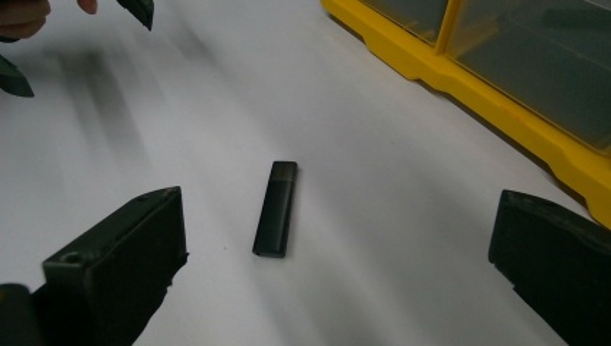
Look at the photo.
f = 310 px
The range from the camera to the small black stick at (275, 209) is 18cm.
